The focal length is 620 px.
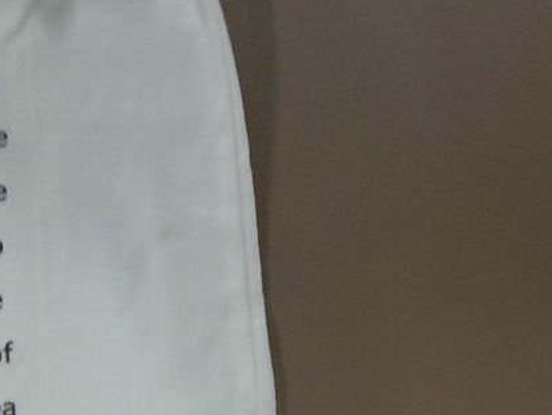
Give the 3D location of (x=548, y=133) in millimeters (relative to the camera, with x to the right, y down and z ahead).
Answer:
(112, -31, 248)

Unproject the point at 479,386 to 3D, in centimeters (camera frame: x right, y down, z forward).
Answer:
(8.2, 7.2, 24.0)

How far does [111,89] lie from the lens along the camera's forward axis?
26.0 centimetres

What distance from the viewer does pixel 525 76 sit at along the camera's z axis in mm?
251

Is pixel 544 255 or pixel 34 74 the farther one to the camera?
pixel 34 74

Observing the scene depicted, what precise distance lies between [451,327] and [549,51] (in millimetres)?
120

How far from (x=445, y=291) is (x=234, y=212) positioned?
0.301 ft

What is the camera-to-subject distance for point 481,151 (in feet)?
0.818

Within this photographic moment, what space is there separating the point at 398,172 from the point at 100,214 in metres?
0.122

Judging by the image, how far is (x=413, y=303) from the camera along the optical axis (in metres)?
0.246

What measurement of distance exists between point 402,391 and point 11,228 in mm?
171

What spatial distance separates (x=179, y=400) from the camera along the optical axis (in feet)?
0.806

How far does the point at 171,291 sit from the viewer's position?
250 mm

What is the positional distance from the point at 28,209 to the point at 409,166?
15.5cm

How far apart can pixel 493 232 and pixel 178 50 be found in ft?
0.487

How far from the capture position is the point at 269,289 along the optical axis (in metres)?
0.252

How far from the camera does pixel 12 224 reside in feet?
0.845

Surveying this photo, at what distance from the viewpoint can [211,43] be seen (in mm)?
260

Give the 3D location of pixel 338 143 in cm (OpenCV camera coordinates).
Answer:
(2.6, -2.6, 25.5)
